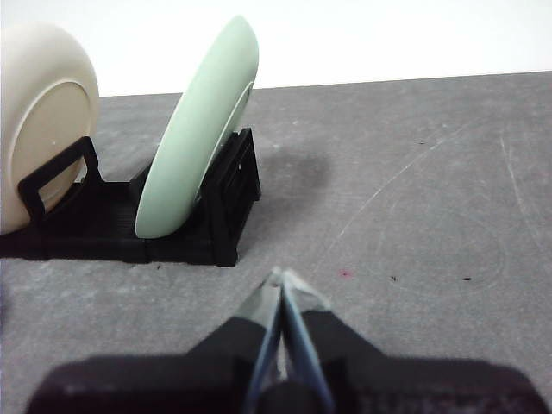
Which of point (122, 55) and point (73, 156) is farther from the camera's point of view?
point (122, 55)

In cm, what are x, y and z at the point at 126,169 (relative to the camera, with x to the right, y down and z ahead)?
(-20.4, -4.7, 51.0)

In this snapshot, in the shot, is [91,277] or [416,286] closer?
[416,286]

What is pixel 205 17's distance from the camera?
70.2 centimetres

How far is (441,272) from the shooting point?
30.0 centimetres

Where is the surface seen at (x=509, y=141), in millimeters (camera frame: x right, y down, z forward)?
(271, -77, 469)

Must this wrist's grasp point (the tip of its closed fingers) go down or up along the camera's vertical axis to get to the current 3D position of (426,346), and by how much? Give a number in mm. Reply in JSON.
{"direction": "down", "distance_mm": 63}

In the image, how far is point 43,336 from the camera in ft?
0.924

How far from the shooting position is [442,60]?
0.686 m

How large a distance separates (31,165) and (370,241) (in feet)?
0.983

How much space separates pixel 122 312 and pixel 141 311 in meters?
0.015

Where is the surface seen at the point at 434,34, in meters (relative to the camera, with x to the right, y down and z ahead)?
(0.257, -0.292, 0.665)

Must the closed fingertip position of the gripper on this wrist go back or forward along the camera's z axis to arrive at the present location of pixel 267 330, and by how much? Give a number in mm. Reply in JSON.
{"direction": "back", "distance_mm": 40}

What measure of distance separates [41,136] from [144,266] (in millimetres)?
142

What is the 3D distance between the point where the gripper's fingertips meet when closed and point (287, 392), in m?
0.045

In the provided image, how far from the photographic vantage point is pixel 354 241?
13.40 inches

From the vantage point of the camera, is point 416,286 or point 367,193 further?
point 367,193

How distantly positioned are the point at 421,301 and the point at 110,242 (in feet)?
0.851

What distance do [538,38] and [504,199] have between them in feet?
1.451

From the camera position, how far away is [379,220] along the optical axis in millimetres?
363

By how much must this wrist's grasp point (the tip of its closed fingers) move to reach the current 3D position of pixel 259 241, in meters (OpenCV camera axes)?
(-0.022, 0.006, 0.221)

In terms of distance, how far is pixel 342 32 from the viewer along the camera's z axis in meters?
0.684

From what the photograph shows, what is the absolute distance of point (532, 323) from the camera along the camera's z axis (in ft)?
0.832

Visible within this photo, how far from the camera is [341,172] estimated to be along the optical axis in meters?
0.447

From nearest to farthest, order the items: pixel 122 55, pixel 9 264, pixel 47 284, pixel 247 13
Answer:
pixel 47 284, pixel 9 264, pixel 247 13, pixel 122 55

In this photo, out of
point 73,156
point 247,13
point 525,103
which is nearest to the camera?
point 73,156

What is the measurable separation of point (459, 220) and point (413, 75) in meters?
0.443
